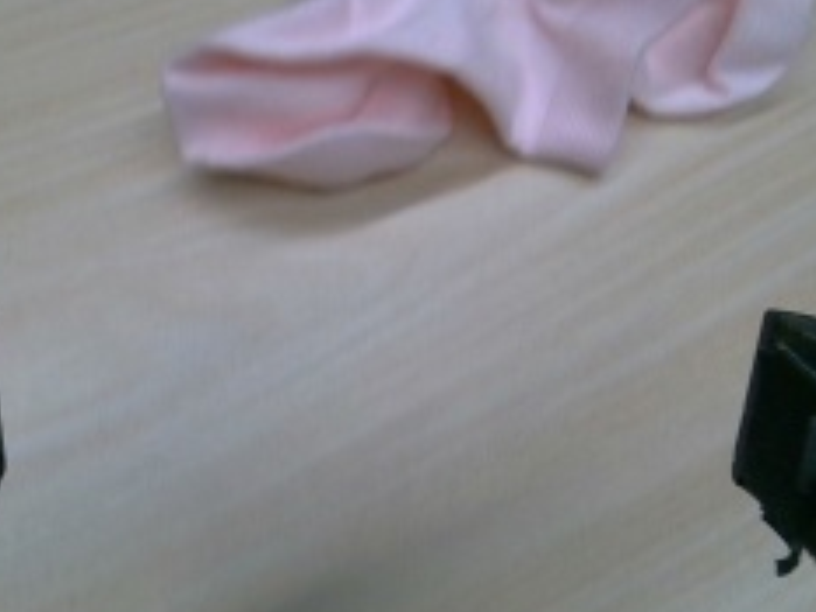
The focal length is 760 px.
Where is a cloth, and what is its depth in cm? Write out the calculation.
Location: (520, 15)
Edge pixels: (205, 41), (810, 1)
Apparent size = sqrt((810 - 205)^2 + (41 - 1)^2) = 606 px
Physical size: about 15.0 cm
Depth = focal length * physical size / apparent size = 760 * 15.0 / 606 = 18.8 cm
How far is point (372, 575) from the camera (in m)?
0.143
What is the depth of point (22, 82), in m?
0.204
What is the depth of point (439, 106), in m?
0.190
